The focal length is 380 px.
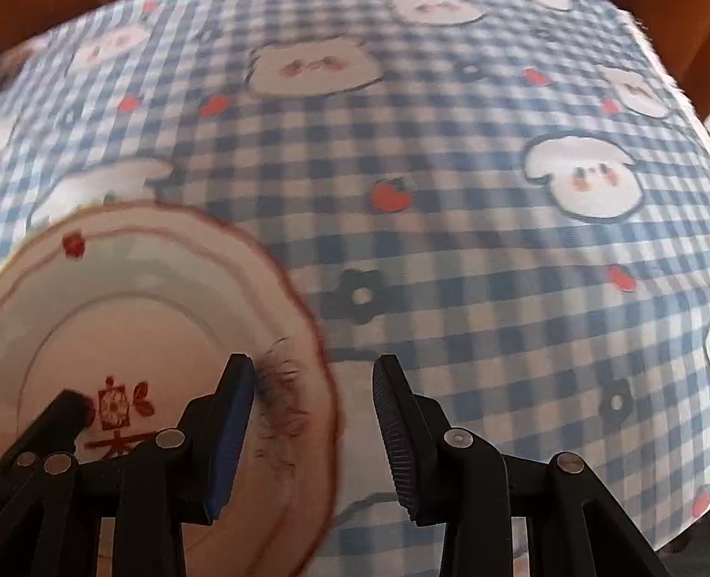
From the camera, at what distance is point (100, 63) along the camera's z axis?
26.0 cm

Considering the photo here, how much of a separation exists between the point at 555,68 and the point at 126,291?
37.4 cm

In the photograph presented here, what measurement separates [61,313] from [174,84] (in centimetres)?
21.3

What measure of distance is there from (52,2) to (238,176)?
42.3cm

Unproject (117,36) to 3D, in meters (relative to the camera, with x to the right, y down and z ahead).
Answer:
(-0.242, -0.266, 0.279)

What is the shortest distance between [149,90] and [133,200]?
114 mm

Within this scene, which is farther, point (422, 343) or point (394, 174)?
point (394, 174)

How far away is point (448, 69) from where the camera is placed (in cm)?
26.0

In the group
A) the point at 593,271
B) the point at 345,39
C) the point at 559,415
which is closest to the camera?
the point at 559,415

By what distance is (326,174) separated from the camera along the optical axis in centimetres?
21.5

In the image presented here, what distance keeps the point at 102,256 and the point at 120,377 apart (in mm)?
47

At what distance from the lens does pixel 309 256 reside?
0.640 ft

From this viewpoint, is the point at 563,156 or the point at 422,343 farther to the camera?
the point at 563,156

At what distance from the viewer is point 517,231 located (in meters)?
0.208

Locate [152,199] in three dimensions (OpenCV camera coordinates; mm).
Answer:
(-121, -53, 203)

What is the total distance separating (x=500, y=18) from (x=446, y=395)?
365mm

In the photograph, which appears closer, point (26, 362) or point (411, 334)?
point (26, 362)

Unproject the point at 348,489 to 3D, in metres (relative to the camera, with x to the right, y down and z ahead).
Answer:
(-0.001, 0.091, 0.157)

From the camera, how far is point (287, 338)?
0.111 meters

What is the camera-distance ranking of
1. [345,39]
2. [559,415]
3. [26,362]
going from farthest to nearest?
1. [345,39]
2. [559,415]
3. [26,362]

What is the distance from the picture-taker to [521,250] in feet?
0.659

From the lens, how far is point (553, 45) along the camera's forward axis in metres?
0.293

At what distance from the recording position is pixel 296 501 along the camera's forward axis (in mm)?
99
